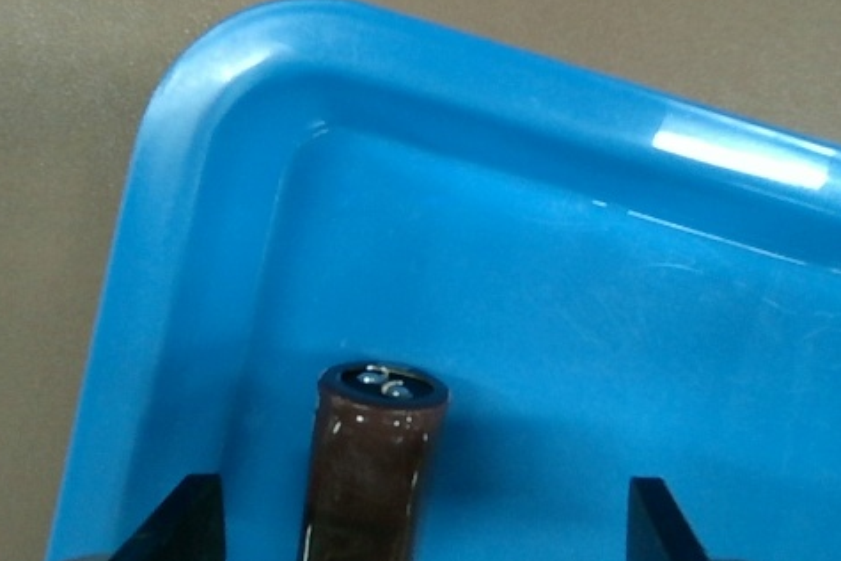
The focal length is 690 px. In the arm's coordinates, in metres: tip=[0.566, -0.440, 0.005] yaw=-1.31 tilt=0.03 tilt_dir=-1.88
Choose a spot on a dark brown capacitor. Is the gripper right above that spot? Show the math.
Dark brown capacitor: pixel (368, 513)
Where the gripper would land: (425, 514)
Error right in the image ≈ -0.012 m
Error up in the image ≈ 0.010 m
Image right, in the arm's axes = (cos(yaw), sin(yaw)) = (cos(-1.31), sin(-1.31)) = (0.258, -0.966)
Image up, in the arm's axes = (-sin(yaw), cos(yaw)) = (0.966, 0.258)
Move = error right · image right + error up · image up = -0.012 · (0.258, -0.966) + 0.010 · (0.966, 0.258) = (0.007, 0.014) m
Goal = tip + move = (0.566, -0.440) + (0.007, 0.014) = (0.573, -0.426) m
Distance to move = √(0.007² + 0.014²) = 0.016 m
Lined up (within 0.02 m)? 0.016 < 0.02, so yes
